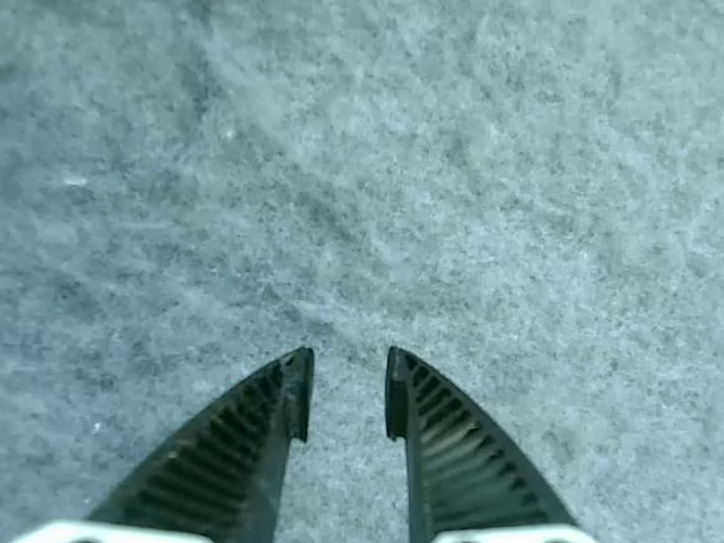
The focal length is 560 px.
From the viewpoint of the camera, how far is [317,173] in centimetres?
14.6

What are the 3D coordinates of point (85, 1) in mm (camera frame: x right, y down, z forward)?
(-67, -65, 136)

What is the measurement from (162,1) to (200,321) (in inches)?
3.19

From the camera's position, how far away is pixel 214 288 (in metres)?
0.135

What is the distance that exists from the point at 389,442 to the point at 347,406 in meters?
0.015

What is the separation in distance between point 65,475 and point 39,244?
5.1cm

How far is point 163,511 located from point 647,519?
0.459 ft

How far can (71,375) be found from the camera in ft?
0.409

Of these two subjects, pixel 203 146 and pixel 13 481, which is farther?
pixel 203 146

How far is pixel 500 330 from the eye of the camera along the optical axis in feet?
0.510

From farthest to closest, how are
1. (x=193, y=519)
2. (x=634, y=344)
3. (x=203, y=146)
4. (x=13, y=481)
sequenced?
(x=634, y=344) > (x=203, y=146) > (x=13, y=481) > (x=193, y=519)

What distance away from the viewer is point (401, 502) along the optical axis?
14.2 centimetres

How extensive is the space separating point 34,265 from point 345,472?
87 mm

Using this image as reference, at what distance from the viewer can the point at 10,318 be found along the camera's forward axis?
0.123 metres

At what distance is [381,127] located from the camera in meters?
0.154

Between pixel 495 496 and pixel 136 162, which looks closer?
pixel 495 496

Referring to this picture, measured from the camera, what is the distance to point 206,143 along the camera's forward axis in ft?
0.457

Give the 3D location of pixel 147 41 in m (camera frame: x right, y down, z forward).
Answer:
(-0.053, -0.057, 0.139)

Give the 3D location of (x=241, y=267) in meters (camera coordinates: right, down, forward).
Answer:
(-0.030, -0.001, 0.138)

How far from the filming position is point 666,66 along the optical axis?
0.187 metres

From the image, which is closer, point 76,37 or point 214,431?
point 214,431

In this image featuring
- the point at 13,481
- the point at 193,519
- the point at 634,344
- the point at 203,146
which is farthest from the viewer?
the point at 634,344

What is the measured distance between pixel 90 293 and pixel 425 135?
3.74 inches
